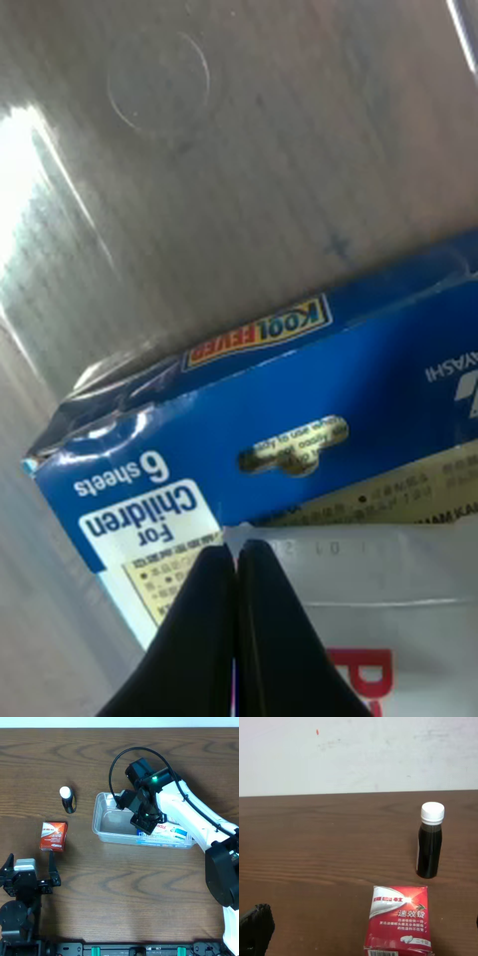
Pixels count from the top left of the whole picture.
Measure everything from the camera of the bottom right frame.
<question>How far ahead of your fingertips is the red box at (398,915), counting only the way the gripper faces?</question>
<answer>8.5 centimeters</answer>
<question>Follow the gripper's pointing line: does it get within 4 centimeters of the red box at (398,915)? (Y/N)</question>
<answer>N</answer>
